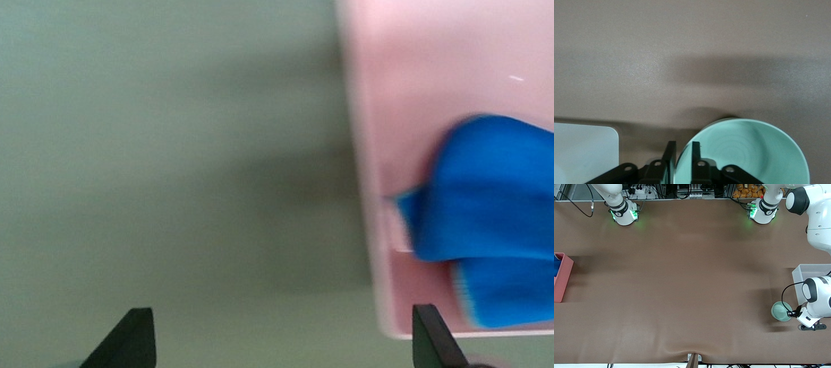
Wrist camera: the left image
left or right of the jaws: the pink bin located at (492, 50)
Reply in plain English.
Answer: Easy: right.
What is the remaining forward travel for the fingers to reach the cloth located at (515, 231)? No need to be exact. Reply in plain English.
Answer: Close to 140 millimeters.
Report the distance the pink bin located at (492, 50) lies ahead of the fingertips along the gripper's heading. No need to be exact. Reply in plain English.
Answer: About 187 millimeters along the axis.
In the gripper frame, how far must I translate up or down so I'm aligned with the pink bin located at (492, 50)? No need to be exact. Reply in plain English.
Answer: The pink bin located at (492, 50) is 119 millimeters up.
